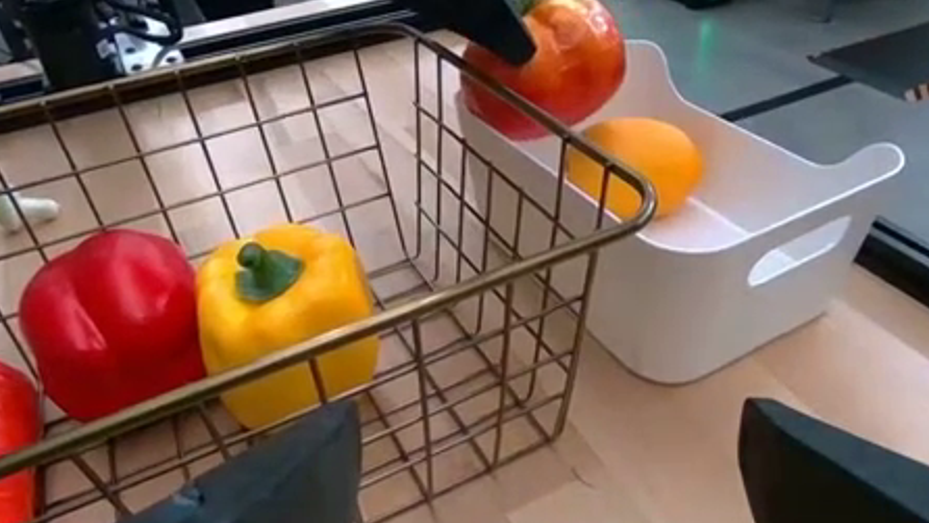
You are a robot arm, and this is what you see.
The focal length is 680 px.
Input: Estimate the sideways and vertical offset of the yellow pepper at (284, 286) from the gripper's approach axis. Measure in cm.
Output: Left 9.0 centimeters, then down 2.3 centimeters
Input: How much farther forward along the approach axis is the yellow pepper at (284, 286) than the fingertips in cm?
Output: Approximately 15.8 centimeters
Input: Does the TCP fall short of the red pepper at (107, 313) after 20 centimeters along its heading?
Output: No
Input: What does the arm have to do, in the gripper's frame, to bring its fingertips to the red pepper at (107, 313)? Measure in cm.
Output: Left 16.6 centimeters, then down 3.6 centimeters, then forward 16.5 centimeters
